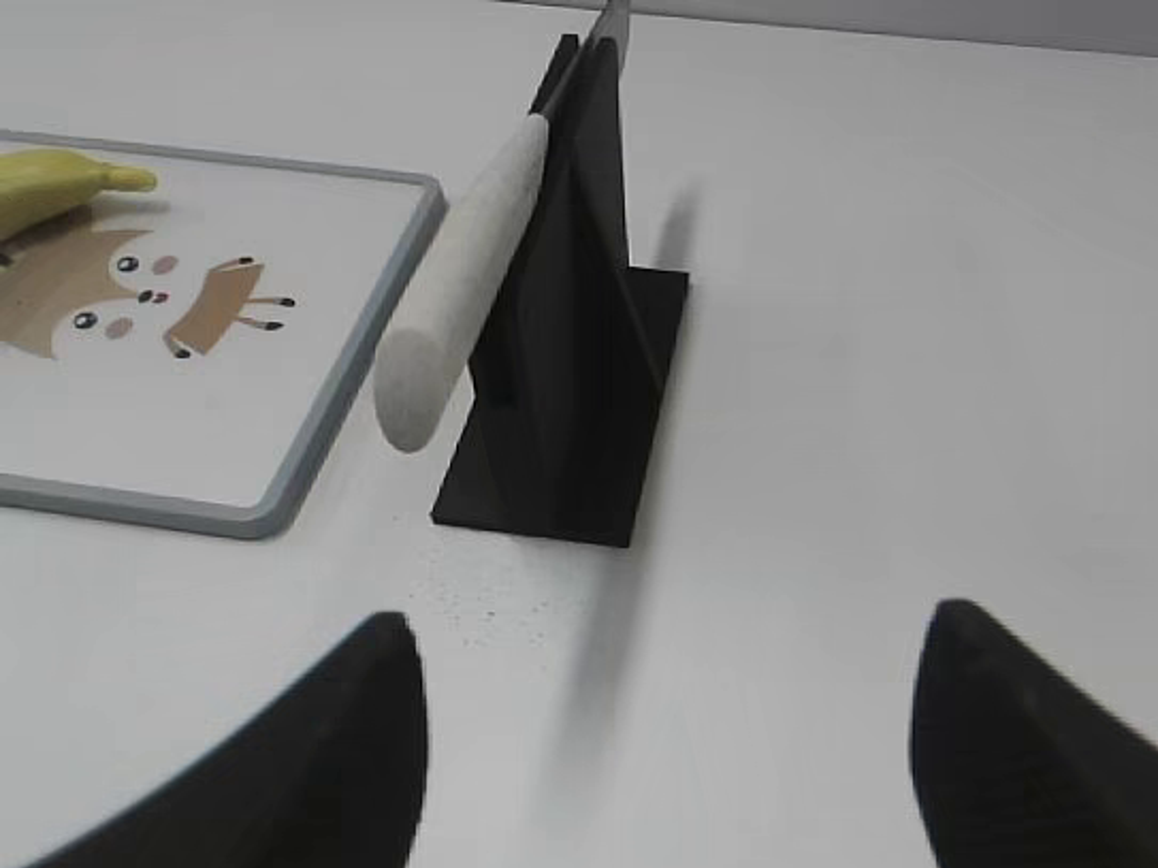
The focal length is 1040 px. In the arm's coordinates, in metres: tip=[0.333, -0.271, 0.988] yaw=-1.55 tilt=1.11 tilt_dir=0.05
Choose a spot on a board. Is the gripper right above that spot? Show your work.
Board: pixel (193, 325)
Going straight down, the gripper lands: below the picture
Error right in the picture: about -0.222 m
Error up in the picture: about 0.293 m
Picture right, in the arm's axes = (cos(yaw), sin(yaw)) = (cos(-1.55), sin(-1.55)) = (0.021, -1.000)
Picture up, in the arm's axes = (-sin(yaw), cos(yaw)) = (1.000, 0.021)
Move = error right * picture right + error up * picture up = -0.222 * (0.021, -1.000) + 0.293 * (1.000, 0.021) = (0.288, 0.228) m
Goal = tip + move = (0.333, -0.271) + (0.288, 0.228) = (0.621, -0.043) m
Length of the move = sqrt(0.288^2 + 0.228^2) = 0.367 m
Lined up (within 0.02 m)? 0.367 >= 0.02, so no
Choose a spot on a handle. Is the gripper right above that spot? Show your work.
Handle: pixel (429, 342)
Going straight down, the gripper lands: below the picture
Error right in the picture: about -0.063 m
Error up in the picture: about 0.133 m
Picture right, in the arm's axes = (cos(yaw), sin(yaw)) = (cos(-1.55), sin(-1.55)) = (0.021, -1.000)
Picture up, in the arm's axes = (-sin(yaw), cos(yaw)) = (1.000, 0.021)
Move = error right * picture right + error up * picture up = -0.063 * (0.021, -1.000) + 0.133 * (1.000, 0.021) = (0.132, 0.066) m
Goal = tip + move = (0.333, -0.271) + (0.132, 0.066) = (0.465, -0.205) m
Length of the move = sqrt(0.132^2 + 0.066^2) = 0.148 m
Lined up (within 0.02 m)? 0.148 >= 0.02, so no
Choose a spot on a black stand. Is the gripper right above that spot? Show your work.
Black stand: pixel (570, 361)
Going straight down, the gripper lands: below the picture
Error right in the picture: about -0.044 m
Error up in the picture: about 0.217 m
Picture right, in the arm's axes = (cos(yaw), sin(yaw)) = (cos(-1.55), sin(-1.55)) = (0.021, -1.000)
Picture up, in the arm's axes = (-sin(yaw), cos(yaw)) = (1.000, 0.021)
Move = error right * picture right + error up * picture up = -0.044 * (0.021, -1.000) + 0.217 * (1.000, 0.021) = (0.216, 0.049) m
Goal = tip + move = (0.333, -0.271) + (0.216, 0.049) = (0.549, -0.222) m
Length of the move = sqrt(0.216^2 + 0.049^2) = 0.221 m
Lined up (within 0.02 m)? 0.221 >= 0.02, so no
